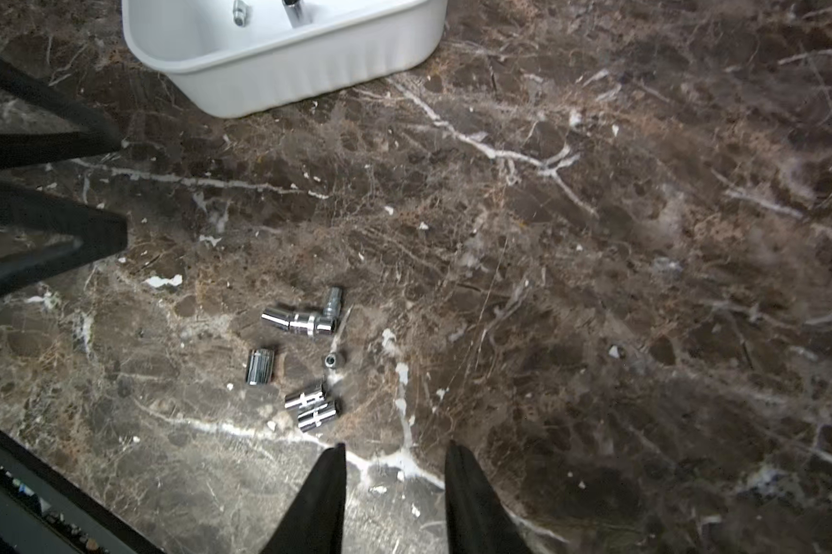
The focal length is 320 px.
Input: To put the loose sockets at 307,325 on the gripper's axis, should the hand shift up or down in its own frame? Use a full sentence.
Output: In the tool frame, the vertical direction toward the loose sockets at 307,325 is down.
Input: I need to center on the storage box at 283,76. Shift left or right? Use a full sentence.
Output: In this image, the storage box at 283,76 sits on the gripper's left.
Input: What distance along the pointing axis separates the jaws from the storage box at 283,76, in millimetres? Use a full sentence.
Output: Looking down the gripper's axis, the fingertips are behind the storage box at 283,76 by 213 mm.
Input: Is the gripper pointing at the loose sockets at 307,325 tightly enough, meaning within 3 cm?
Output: No
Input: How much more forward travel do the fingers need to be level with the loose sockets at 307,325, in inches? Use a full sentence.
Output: The gripper's remaining advance to be level with the loose sockets at 307,325 is 5 in.
